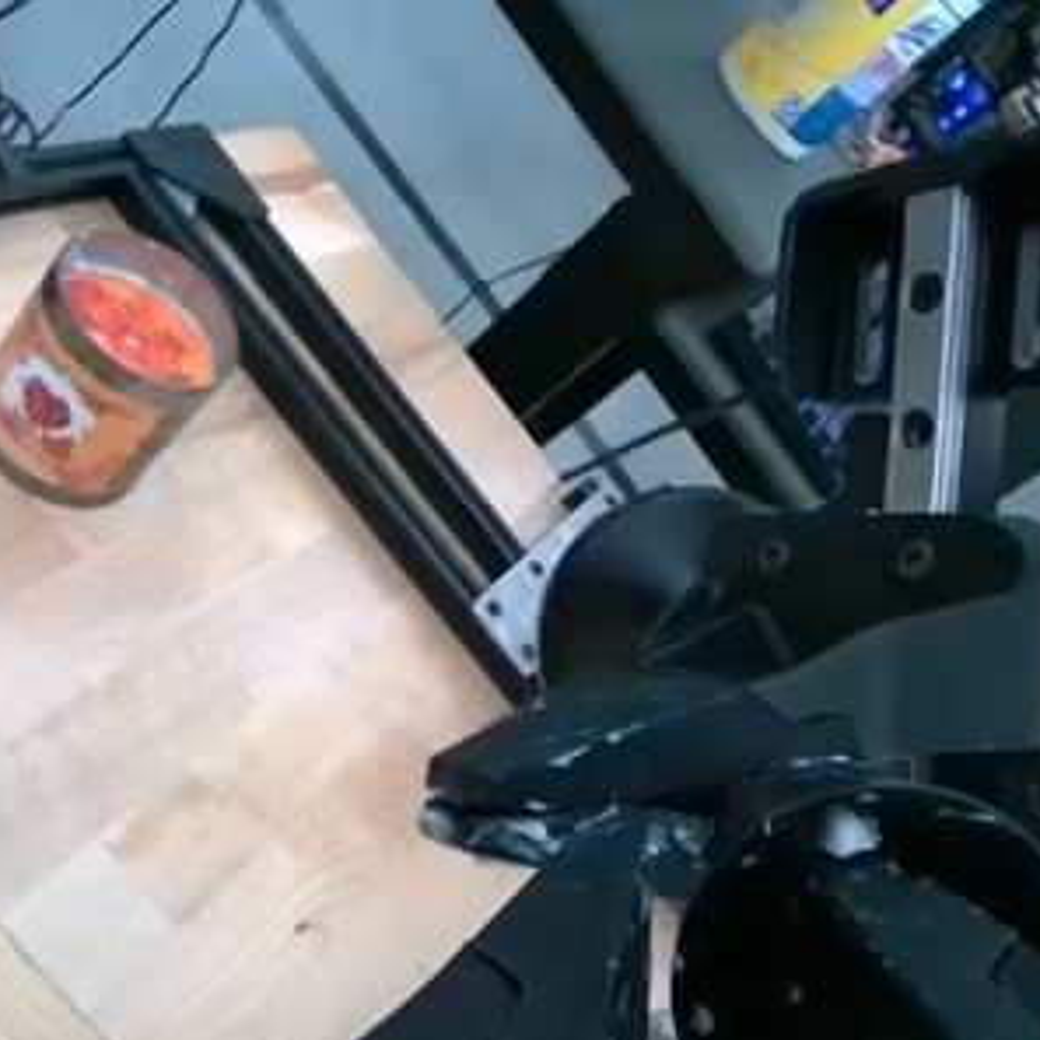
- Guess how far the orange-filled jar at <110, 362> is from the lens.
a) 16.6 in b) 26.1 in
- a)
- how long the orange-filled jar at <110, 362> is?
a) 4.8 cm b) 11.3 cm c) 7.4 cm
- b)
